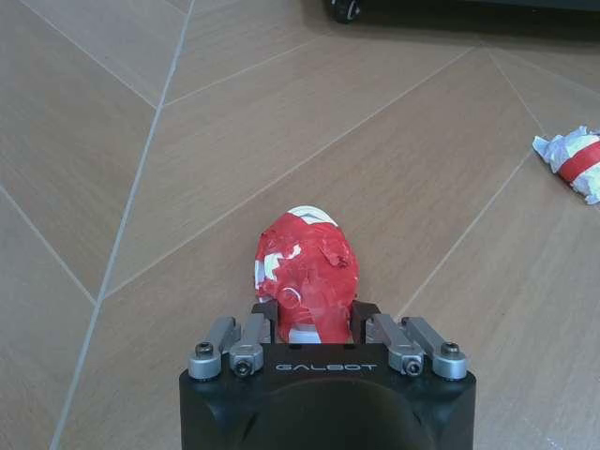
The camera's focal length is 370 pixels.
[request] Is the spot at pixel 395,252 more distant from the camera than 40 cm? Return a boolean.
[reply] false
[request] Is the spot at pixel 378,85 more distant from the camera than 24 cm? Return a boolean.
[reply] true
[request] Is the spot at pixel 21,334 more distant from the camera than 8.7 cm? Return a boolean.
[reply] true
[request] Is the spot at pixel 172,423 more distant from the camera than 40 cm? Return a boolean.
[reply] false
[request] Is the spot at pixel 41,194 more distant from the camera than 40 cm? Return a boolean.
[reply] false
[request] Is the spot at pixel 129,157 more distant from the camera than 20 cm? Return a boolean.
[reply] true
